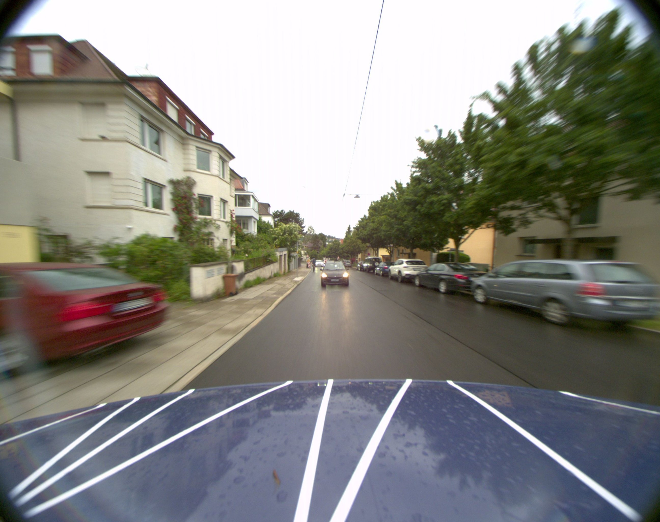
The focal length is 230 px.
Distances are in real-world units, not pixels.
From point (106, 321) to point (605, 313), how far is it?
9.08m

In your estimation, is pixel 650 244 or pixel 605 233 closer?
pixel 650 244

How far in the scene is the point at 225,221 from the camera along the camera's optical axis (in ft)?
58.6

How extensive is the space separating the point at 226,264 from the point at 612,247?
660 inches

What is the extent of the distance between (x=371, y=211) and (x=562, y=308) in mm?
31011

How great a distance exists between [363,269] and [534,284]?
26105 millimetres

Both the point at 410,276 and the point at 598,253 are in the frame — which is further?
the point at 410,276

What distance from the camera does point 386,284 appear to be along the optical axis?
50.5ft

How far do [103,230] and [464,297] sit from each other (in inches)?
673

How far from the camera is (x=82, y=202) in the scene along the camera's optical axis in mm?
10728

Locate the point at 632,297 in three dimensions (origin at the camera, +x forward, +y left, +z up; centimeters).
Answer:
(477, -621, -70)

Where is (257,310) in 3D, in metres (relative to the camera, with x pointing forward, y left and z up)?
(7.68, 2.44, -1.55)

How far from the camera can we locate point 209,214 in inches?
638

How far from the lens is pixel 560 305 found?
538 centimetres

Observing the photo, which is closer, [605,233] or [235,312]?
[235,312]

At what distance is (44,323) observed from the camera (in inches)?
111

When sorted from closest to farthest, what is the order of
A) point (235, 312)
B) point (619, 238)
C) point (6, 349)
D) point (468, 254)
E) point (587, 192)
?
1. point (6, 349)
2. point (235, 312)
3. point (587, 192)
4. point (619, 238)
5. point (468, 254)

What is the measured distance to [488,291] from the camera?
781cm

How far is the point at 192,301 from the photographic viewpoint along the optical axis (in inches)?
317

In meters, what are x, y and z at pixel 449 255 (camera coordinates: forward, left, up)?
(23.16, -11.76, 0.87)

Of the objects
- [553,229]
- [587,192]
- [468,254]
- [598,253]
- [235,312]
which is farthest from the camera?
[468,254]

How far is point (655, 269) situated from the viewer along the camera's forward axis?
8.43 meters

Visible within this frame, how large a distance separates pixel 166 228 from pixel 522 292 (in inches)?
654
